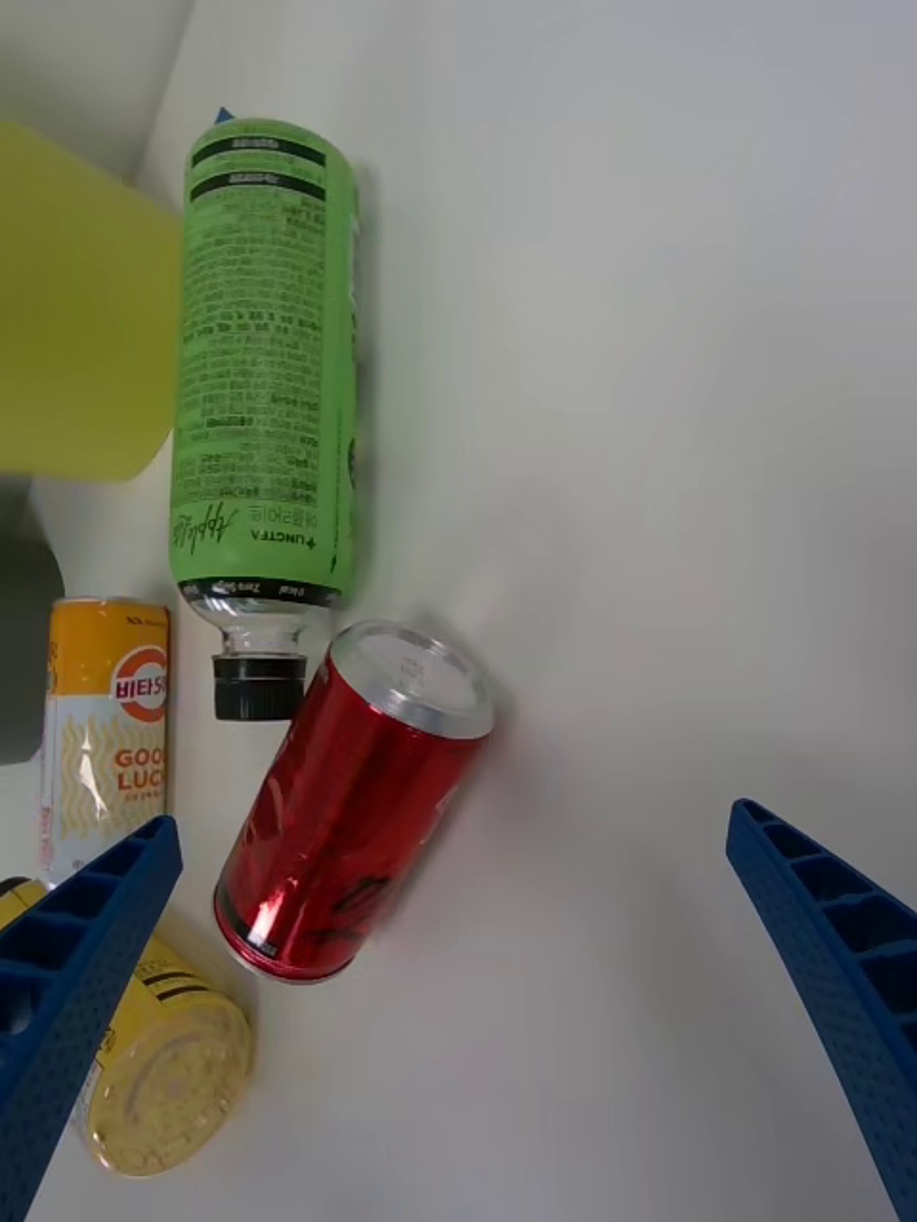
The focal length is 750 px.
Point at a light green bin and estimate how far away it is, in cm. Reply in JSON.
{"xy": [75, 310], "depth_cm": 34.0}
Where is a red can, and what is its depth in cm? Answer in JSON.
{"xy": [356, 804], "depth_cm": 19.8}
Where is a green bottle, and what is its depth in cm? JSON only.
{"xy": [268, 380], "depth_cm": 24.2}
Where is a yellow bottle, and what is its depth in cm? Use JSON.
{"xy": [163, 1051], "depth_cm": 27.1}
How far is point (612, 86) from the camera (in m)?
0.220
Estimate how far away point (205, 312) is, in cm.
24.7
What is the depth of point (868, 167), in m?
0.169
